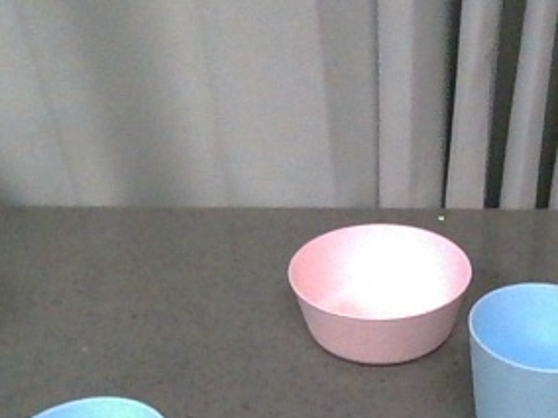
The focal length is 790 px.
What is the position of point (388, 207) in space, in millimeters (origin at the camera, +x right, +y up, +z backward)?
(99, 1, -710)

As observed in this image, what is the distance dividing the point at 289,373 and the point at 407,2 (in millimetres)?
297

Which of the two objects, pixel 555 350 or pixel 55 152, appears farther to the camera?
pixel 55 152

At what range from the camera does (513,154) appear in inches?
26.00

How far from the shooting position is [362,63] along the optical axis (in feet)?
2.138

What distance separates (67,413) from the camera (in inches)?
14.00

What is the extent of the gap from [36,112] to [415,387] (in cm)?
43.6

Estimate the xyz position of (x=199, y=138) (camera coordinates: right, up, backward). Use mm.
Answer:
(-69, 61, -726)

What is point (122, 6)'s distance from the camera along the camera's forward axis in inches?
26.71

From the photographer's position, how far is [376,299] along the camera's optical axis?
1.842 ft

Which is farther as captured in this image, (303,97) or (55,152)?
(55,152)

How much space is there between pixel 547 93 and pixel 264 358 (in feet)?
1.051

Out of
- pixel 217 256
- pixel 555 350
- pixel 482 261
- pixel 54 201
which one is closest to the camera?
pixel 555 350

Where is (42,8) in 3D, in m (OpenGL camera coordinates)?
(-0.186, 0.157, -0.676)

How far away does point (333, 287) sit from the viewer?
1.830ft

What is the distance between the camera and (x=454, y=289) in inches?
20.03

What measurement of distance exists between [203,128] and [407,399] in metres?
0.348

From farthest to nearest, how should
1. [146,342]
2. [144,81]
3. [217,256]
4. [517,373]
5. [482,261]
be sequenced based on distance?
[144,81], [217,256], [482,261], [146,342], [517,373]

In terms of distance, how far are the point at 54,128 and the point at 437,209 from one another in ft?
1.135

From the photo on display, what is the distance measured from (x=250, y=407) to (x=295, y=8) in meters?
0.322

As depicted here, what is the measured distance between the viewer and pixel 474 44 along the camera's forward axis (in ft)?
2.002

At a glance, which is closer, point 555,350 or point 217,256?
point 555,350

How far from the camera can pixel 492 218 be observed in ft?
2.224
